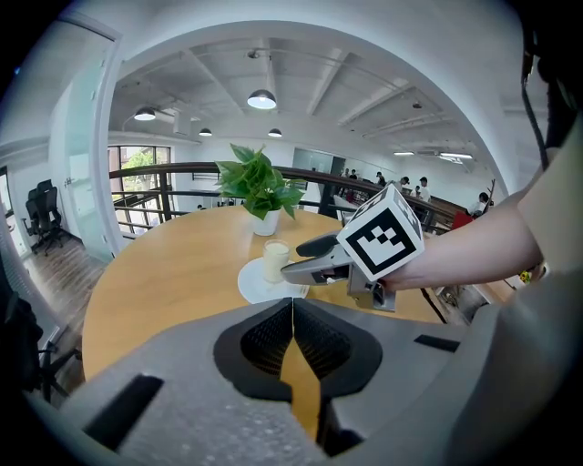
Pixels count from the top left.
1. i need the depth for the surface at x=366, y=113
I'd say 3.5 m.
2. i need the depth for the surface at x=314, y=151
I'd say 5.6 m.
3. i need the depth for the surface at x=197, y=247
I'd say 0.4 m.
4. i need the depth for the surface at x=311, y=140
I'd say 5.2 m.
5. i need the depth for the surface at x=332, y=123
I'd say 4.8 m.
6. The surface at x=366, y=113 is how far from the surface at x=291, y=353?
Approximately 6.0 m.
